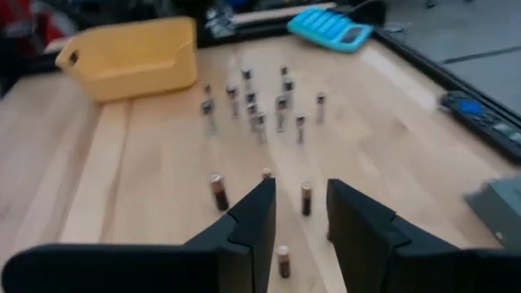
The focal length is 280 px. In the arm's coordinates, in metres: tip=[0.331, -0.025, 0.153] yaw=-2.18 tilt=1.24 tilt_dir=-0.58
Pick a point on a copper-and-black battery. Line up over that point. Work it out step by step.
Copper-and-black battery: at (306, 186)
Spot straight below the gripper: below the picture
Gap right in the picture: about 0.007 m
Gap up in the picture: about 0.099 m
Picture right, in the arm's axes = (cos(yaw), sin(yaw)) = (cos(-2.18), sin(-2.18)) = (-0.572, -0.820)
Picture up, in the arm's axes = (-sin(yaw), cos(yaw)) = (0.820, -0.572)
Move = gap right * picture right + gap up * picture up = 0.007 * (-0.572, -0.820) + 0.099 * (0.820, -0.572) = (0.077, -0.062) m
Target = tip + move = (0.331, -0.025) + (0.077, -0.062) = (0.408, -0.087) m
Length of the move = sqrt(0.077^2 + (-0.062)^2) = 0.099 m
Lined up before the move (within 0.02 m)? 0.099 >= 0.02, so no
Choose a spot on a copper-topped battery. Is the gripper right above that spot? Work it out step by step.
Copper-topped battery: at (217, 180)
Spot straight below the gripper: below the picture
Gap right in the picture: about -0.076 m
Gap up in the picture: about 0.105 m
Picture right, in the arm's axes = (cos(yaw), sin(yaw)) = (cos(-2.18), sin(-2.18)) = (-0.572, -0.820)
Picture up, in the arm's axes = (-sin(yaw), cos(yaw)) = (0.820, -0.572)
Move = gap right * picture right + gap up * picture up = -0.076 * (-0.572, -0.820) + 0.105 * (0.820, -0.572) = (0.130, 0.002) m
Target = tip + move = (0.331, -0.025) + (0.130, 0.002) = (0.461, -0.023) m
Length of the move = sqrt(0.130^2 + 0.002^2) = 0.130 m
Lined up (within 0.02 m)? 0.130 >= 0.02, so no
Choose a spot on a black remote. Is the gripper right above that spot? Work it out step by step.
Black remote: at (520, 147)
Spot straight below the gripper: below the picture
Gap right in the picture: about 0.252 m
Gap up in the picture: about 0.162 m
Picture right, in the arm's axes = (cos(yaw), sin(yaw)) = (cos(-2.18), sin(-2.18)) = (-0.572, -0.820)
Picture up, in the arm's axes = (-sin(yaw), cos(yaw)) = (0.820, -0.572)
Move = gap right * picture right + gap up * picture up = 0.252 * (-0.572, -0.820) + 0.162 * (0.820, -0.572) = (-0.011, -0.299) m
Target = tip + move = (0.331, -0.025) + (-0.011, -0.299) = (0.320, -0.324) m
Length of the move = sqrt((-0.011)^2 + (-0.299)^2) = 0.299 m
Lined up (within 0.02 m)? 0.299 >= 0.02, so no
